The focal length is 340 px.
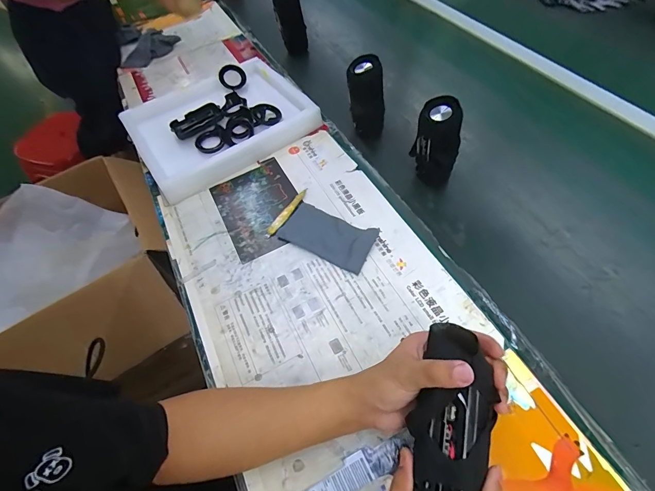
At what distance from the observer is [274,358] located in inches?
18.74

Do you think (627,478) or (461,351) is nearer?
(461,351)

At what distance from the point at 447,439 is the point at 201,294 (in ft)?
1.298

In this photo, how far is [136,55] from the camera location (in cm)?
105.5

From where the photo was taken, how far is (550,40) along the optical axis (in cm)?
105.5

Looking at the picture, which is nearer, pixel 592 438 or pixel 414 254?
pixel 592 438

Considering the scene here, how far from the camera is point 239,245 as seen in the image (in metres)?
0.586

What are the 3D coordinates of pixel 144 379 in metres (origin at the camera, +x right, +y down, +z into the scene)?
(-0.353, 0.257, 0.661)

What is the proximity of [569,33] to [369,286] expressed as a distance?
1.076m

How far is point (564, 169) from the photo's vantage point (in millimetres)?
649

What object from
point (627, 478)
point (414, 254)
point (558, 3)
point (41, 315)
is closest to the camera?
point (627, 478)

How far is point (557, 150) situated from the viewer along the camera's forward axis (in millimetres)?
677

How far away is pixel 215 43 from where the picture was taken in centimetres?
100.9

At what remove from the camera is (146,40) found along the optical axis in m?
1.001

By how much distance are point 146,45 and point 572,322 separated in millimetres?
1236

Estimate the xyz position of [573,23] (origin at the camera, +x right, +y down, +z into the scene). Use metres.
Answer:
(0.720, -0.649, 1.006)

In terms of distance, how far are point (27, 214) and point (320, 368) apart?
0.823m

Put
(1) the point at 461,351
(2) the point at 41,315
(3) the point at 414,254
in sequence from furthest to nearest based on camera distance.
(2) the point at 41,315, (3) the point at 414,254, (1) the point at 461,351

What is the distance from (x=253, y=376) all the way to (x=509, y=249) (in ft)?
1.438

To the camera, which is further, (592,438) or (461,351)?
(592,438)

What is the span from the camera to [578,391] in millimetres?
414

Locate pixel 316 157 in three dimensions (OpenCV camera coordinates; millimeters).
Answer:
(-22, -178, 693)

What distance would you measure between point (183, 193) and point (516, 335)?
1.995ft
